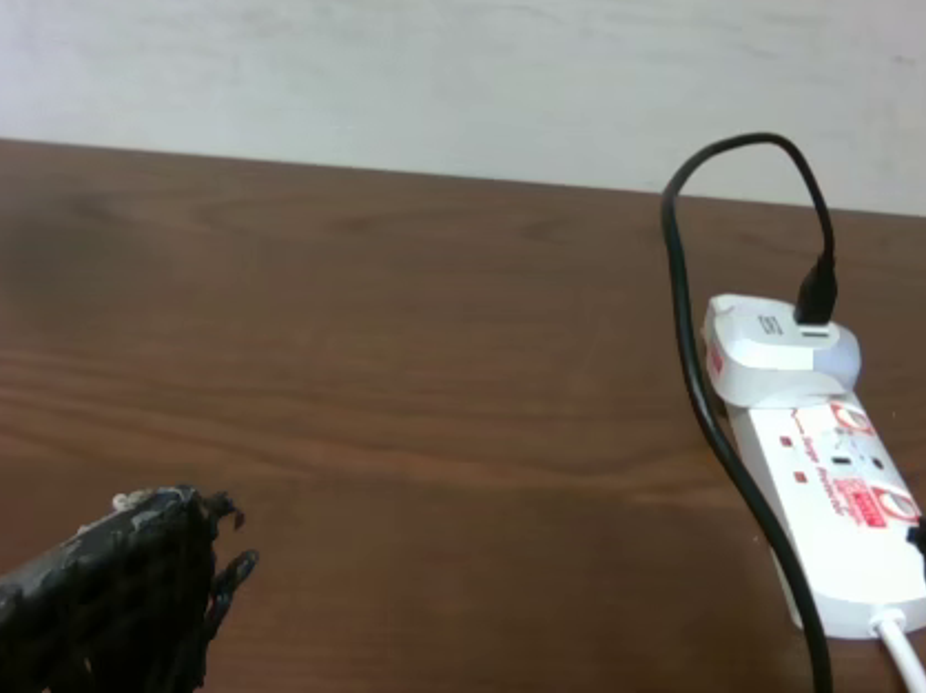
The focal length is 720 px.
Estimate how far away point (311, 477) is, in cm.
31.9
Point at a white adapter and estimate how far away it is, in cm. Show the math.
Pixel: (783, 364)
Edge pixels: (760, 300), (883, 630)
Span in the image = sqrt((883 - 760)^2 + (630 - 300)^2) = 352 px
Actual span ≈ 15.6 cm
Depth = focal length * actual span / span in the image = 720 * 15.6 / 352 = 31.9 cm
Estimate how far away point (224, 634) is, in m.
0.254
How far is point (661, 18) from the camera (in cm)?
55.5
